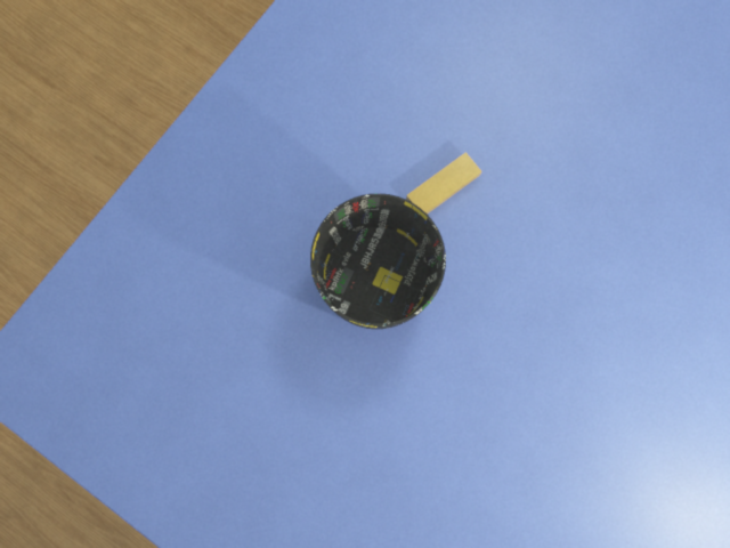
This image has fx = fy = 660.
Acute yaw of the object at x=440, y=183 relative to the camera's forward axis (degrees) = 51
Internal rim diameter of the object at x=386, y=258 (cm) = 13
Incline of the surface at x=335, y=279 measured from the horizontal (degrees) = 0
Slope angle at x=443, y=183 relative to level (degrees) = 0
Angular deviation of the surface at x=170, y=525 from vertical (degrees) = 90
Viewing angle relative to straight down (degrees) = 11
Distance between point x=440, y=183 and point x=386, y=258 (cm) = 11
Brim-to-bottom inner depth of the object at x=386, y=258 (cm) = 9
